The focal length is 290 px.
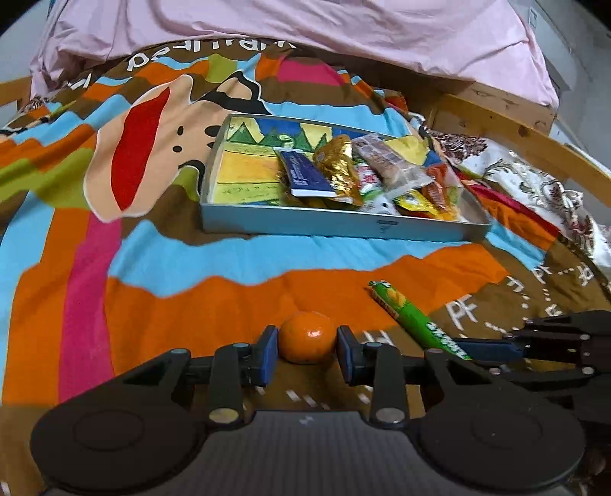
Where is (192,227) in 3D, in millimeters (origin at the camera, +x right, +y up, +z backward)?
(-107, 35, -247)

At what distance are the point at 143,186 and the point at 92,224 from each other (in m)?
0.09

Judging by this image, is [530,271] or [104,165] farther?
[530,271]

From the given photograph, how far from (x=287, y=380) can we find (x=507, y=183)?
49.0 cm

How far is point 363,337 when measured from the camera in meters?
0.18

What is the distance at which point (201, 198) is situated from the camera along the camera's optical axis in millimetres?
241

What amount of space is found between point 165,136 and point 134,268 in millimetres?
240

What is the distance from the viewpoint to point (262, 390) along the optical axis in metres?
0.13

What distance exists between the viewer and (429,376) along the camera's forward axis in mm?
82

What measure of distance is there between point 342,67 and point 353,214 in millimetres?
530

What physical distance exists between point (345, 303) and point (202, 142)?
312 millimetres

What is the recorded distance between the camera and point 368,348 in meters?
0.11

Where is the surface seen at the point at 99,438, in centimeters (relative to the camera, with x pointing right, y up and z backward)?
(-4.6, -3.8, -4.0)

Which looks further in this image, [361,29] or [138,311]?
[361,29]

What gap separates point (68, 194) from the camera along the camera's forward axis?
194 millimetres

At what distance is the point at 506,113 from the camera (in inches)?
19.03

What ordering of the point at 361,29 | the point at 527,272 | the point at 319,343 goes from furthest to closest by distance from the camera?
the point at 361,29 → the point at 527,272 → the point at 319,343

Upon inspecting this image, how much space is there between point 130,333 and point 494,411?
16.9 centimetres

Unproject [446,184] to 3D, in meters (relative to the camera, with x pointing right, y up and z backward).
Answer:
(0.187, 0.108, -0.336)

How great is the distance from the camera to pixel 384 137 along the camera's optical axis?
458 millimetres

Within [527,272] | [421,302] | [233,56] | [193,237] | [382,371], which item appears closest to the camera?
[382,371]

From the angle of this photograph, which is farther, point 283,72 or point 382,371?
point 283,72

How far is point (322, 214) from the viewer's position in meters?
0.26
